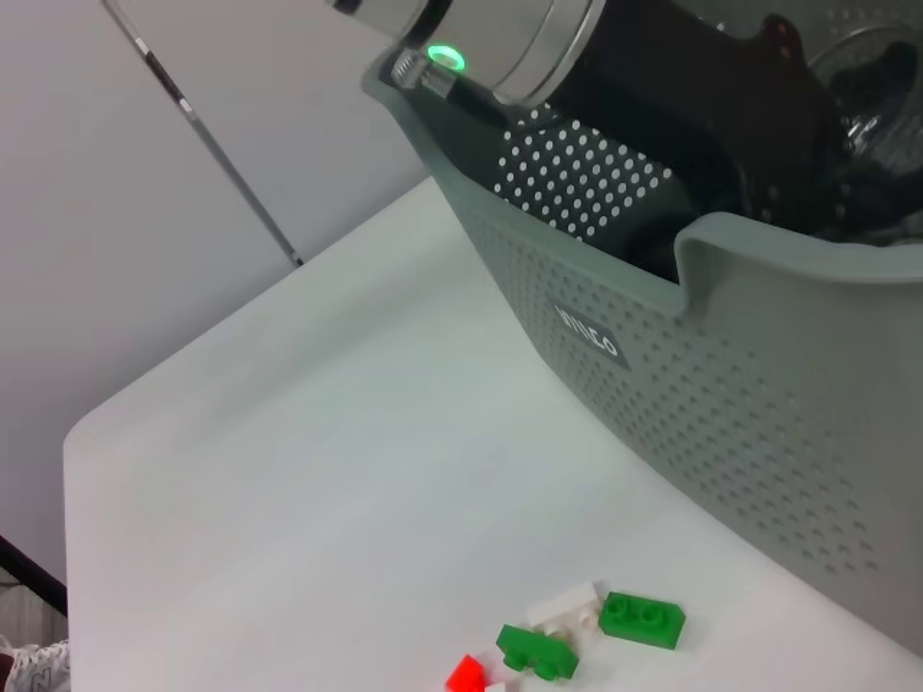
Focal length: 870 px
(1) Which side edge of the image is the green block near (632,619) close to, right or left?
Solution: Right.
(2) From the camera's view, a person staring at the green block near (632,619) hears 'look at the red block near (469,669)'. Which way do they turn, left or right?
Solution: Left.
